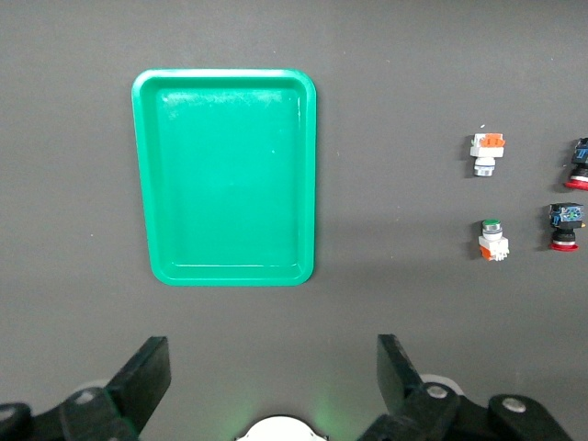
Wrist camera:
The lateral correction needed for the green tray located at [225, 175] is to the left.
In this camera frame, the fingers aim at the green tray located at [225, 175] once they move up.
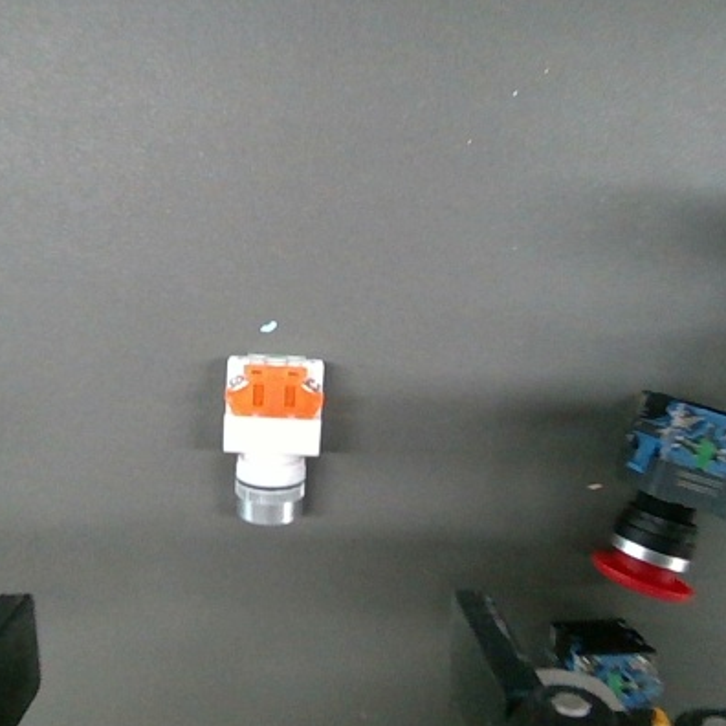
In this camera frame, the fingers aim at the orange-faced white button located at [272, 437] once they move up.
